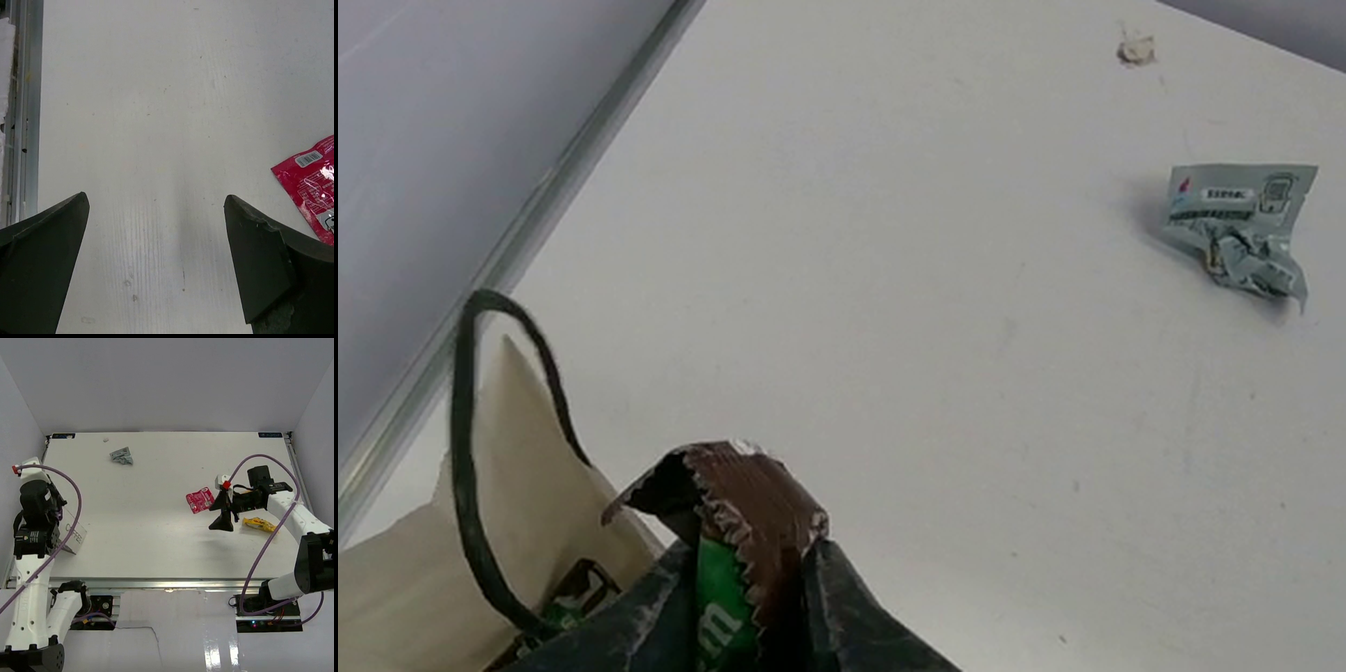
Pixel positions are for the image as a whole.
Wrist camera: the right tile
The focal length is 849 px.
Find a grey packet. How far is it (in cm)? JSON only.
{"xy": [1237, 223], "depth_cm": 49.2}
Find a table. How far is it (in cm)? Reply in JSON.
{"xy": [931, 409], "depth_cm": 45.5}
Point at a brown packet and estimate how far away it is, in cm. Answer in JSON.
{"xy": [737, 508], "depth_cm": 13.3}
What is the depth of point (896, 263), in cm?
48.4
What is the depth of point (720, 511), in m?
0.133
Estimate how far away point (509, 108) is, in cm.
46.5
